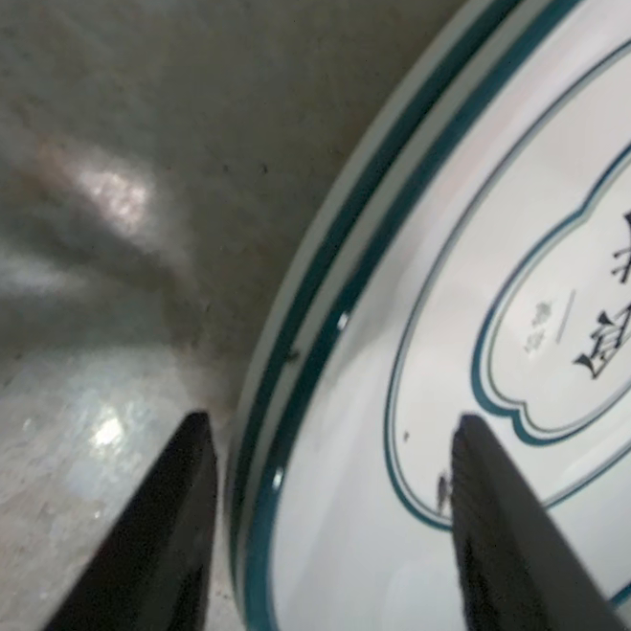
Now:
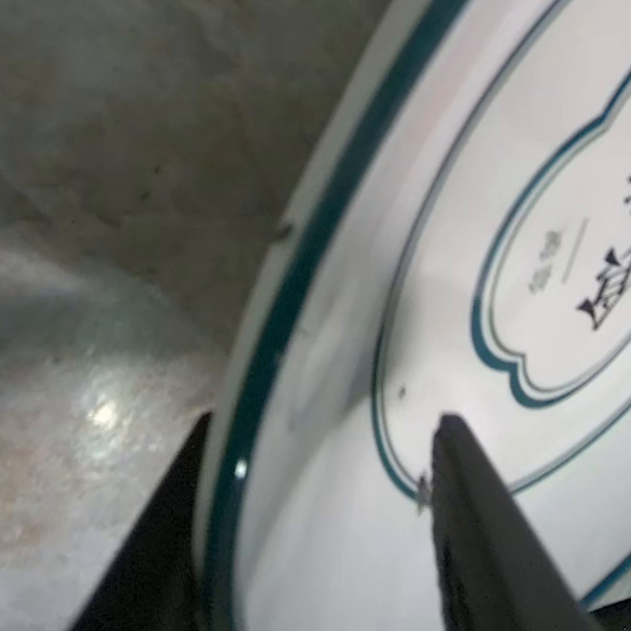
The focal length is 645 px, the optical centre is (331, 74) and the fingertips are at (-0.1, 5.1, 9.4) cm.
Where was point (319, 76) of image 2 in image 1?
[186, 251]
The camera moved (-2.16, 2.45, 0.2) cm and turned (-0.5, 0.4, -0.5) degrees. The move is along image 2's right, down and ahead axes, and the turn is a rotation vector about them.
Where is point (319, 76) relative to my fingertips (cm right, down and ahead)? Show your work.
In image 1: (186, 251)
Lens distortion: small
Corrected for the turn = (186, 251) rotated by (0.5, -0.4, 0.5) degrees = (180, 244)
Shift in y = 244 - 76 = 168 px
Pixels from centre = 244 - 74 = 170 px
Depth = (focal length × move down - pixels from centre × move ahead) / shift = (645 × 2.45 - 170 × 0.2) / 168 = (1580.25 - 34) / 168 = 1546.25 / 168 = 9.2 cm
Right of the camera = (x - centre x) × depth / focal length = (319 - 331) × 9.2 / 645 = -0.2 cm
Down from the camera = (y - centre y) × depth / focal length = (76 - 74) × 9.2 / 645 = 0.0 cm
From the fingertips = (right, down, depth) - fingertips = (-0.2, 0.0, 9.2) - (-0.1, 5.1, 9.4) = (-0.1, -5.1, -0.2) cm
Would closing now pinch that exact spot? no
